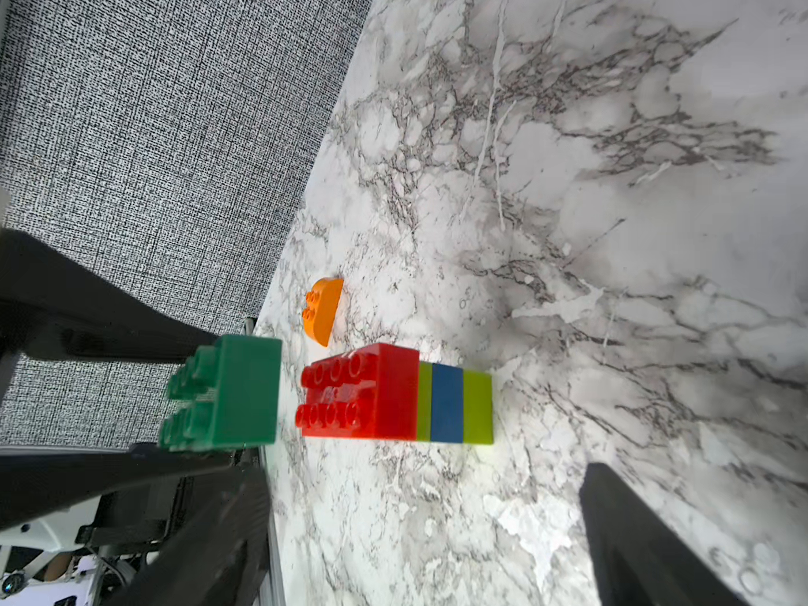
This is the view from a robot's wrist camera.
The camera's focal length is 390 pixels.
end effector approach offset of the red brick at (361, 392): 0.056 metres
